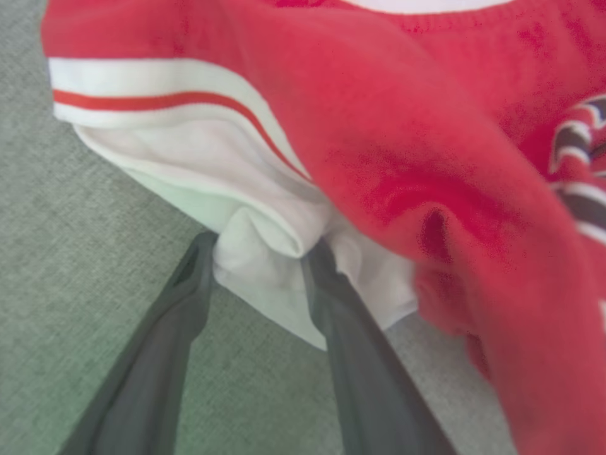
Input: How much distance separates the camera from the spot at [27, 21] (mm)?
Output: 80
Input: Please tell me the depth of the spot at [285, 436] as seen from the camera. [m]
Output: 0.100
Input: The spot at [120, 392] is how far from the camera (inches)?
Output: 2.2
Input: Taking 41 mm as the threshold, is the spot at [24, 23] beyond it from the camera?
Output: Yes
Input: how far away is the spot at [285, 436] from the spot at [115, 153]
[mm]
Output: 103
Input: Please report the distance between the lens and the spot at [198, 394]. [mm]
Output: 93
